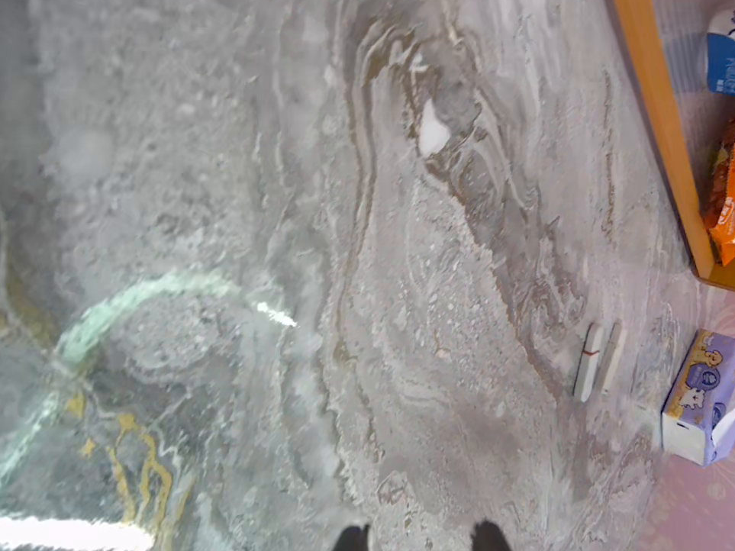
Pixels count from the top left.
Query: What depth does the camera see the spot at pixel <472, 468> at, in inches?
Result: 12.0 inches
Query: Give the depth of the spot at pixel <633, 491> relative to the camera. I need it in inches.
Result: 24.4 inches
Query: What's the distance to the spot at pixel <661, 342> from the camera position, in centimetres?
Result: 53.9 centimetres
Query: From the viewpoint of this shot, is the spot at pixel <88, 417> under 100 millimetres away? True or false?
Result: false
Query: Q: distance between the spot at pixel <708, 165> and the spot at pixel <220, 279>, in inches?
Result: 20.1 inches
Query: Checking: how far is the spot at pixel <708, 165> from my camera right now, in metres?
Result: 0.478 metres
